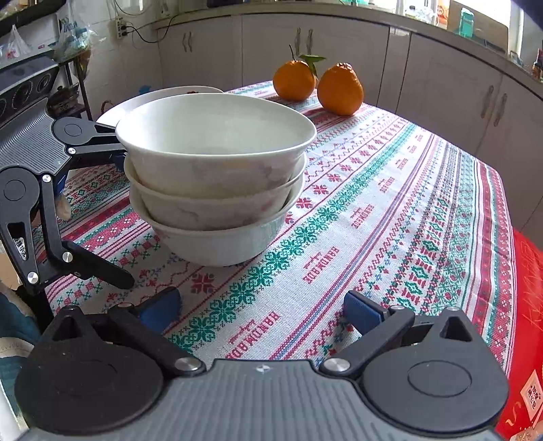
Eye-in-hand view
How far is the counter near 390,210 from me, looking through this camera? 22.0 cm
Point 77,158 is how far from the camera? 15.9 cm
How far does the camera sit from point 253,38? 99.6 cm
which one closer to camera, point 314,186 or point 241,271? point 241,271
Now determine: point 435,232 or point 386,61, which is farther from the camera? point 386,61
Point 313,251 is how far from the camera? 18.3 cm
